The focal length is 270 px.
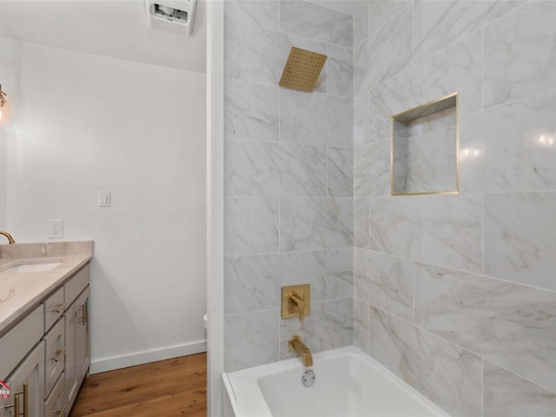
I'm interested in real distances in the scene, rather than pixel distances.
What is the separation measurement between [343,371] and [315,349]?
17 centimetres

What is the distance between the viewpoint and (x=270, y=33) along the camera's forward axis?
129cm

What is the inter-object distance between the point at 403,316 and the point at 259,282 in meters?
0.65

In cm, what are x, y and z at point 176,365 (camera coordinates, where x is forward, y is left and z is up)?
(215, 83, -128)

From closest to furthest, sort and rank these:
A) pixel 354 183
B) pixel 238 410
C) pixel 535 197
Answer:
pixel 535 197 < pixel 238 410 < pixel 354 183

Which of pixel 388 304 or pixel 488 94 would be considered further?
pixel 388 304

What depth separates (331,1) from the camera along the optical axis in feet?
4.49

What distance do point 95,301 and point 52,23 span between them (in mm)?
1971

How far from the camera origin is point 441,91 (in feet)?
3.35

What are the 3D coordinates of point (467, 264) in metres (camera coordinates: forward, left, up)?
(0.93, -0.65, -0.19)

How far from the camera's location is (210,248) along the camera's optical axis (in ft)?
3.86

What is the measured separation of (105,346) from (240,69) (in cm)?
227

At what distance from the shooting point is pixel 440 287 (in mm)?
1022

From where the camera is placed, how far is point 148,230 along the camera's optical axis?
2210mm

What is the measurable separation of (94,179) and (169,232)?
0.70 meters

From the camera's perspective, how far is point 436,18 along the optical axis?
1.04m

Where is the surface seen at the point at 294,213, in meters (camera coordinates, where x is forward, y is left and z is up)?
(1.33, -0.08, -0.03)

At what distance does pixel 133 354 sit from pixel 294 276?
172 cm

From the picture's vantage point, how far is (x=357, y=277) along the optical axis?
1434 mm

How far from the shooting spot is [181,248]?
7.56 feet

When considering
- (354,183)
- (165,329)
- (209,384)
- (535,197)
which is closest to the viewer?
(535,197)

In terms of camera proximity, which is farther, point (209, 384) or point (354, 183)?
point (354, 183)

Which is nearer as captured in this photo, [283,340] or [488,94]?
[488,94]
